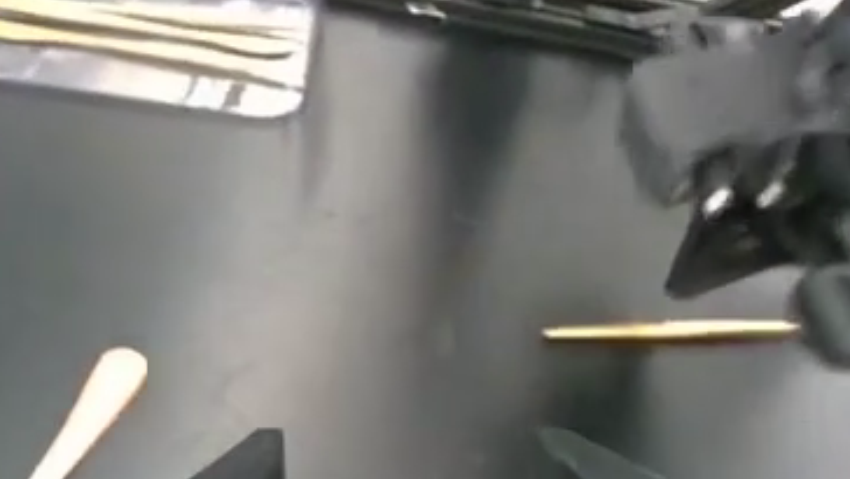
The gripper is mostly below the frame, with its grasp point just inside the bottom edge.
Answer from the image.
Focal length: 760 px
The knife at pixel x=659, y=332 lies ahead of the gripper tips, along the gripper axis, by 0.275 m.
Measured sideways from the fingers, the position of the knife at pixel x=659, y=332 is 0.155 m to the right.
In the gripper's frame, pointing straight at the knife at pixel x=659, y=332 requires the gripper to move down.
